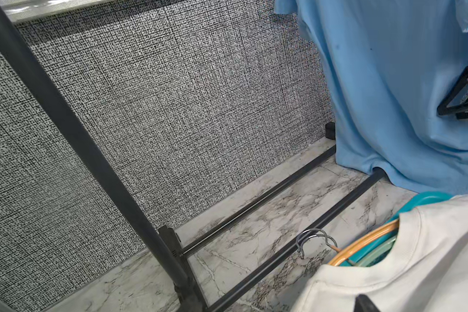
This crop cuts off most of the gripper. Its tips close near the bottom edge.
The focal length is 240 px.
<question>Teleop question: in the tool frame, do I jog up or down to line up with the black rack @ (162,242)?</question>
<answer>down</answer>
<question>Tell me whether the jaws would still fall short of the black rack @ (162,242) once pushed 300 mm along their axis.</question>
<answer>No.</answer>
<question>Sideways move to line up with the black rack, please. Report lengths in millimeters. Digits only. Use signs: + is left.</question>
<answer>162</answer>
